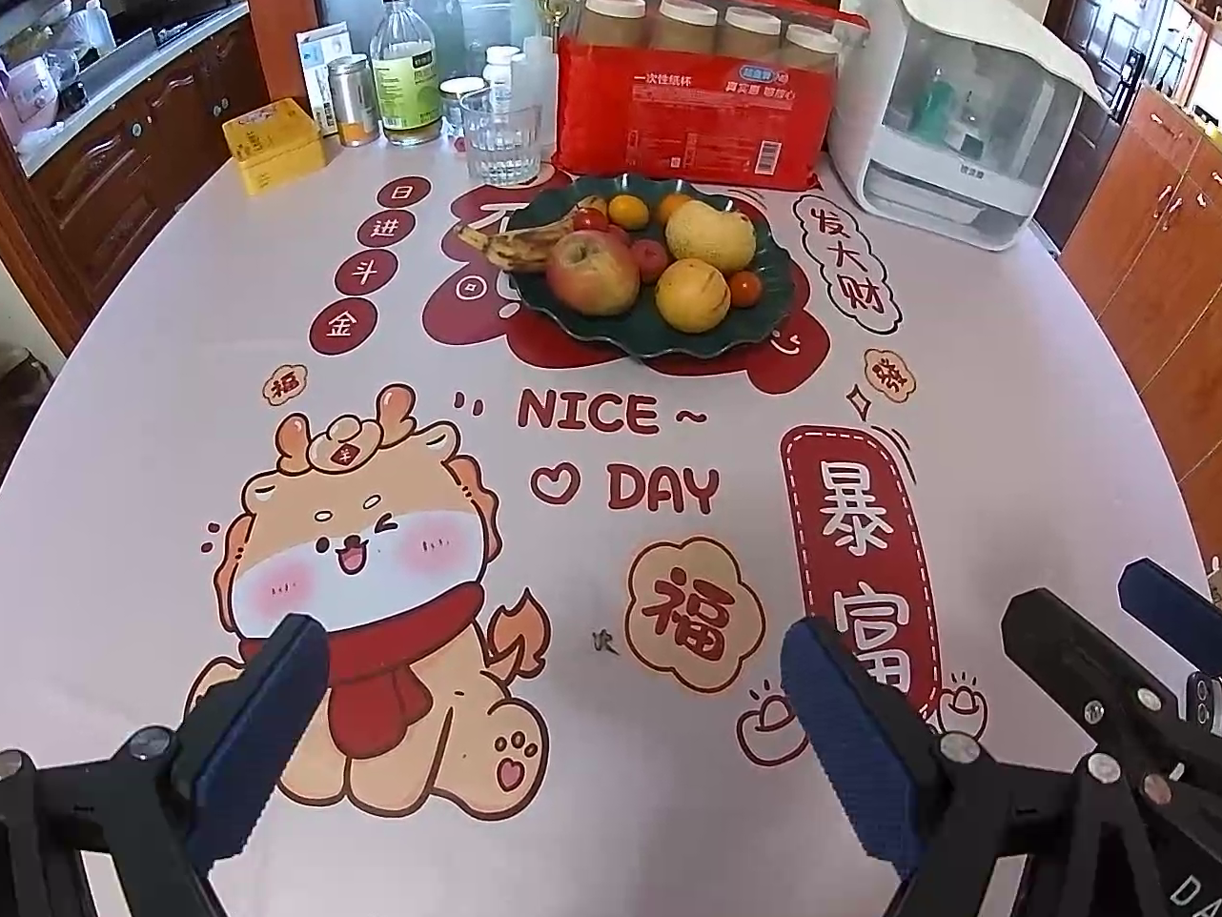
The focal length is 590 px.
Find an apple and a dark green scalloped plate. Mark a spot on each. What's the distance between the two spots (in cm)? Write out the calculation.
Apple: at (591, 269), depth ≈ 38.2 cm
Dark green scalloped plate: at (639, 333), depth ≈ 41.2 cm
Difference across the image ≈ 5.2 cm
Depth difference = 41.2 - 38.2 = 3.0 cm
Total distance = √(difference across the image² + depth difference²) = √(5.2² + 3.0²) = 6.0 cm
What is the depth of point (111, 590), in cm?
30.4
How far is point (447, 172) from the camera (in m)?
0.562
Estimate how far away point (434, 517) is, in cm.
34.1
